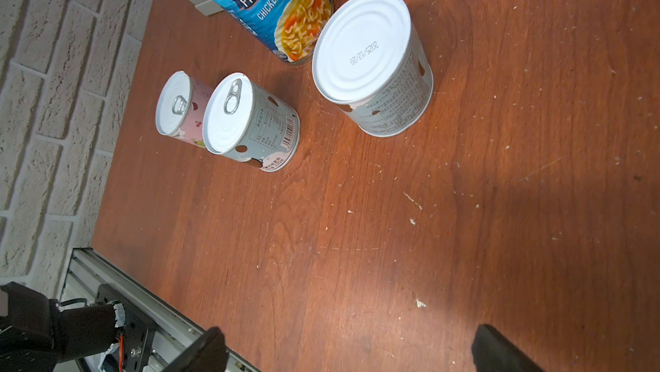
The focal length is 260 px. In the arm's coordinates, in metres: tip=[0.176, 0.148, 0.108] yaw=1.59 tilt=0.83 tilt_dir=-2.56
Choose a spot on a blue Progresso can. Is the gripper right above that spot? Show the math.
Blue Progresso can: at (275, 11)
Where the gripper would land: (420, 295)
Offset right in the picture ≈ -0.101 m
Offset up in the picture ≈ 0.228 m
Picture right, in the arm's axes = (cos(yaw), sin(yaw)) = (cos(1.59), sin(1.59)) = (-0.019, 1.000)
Picture up, in the arm's axes = (-sin(yaw), cos(yaw)) = (-1.000, -0.019)
Move = offset right × picture right + offset up × picture up = -0.101 × (-0.019, 1.000) + 0.228 × (-1.000, -0.019) = (-0.226, -0.105) m
New position = tip + move = (0.176, 0.148) + (-0.226, -0.105) = (-0.050, 0.043) m
Distance to move = √((-0.226)² + (-0.105)²) = 0.249 m
Lined up (within 0.02 m)? 0.249 ≥ 0.02, so no
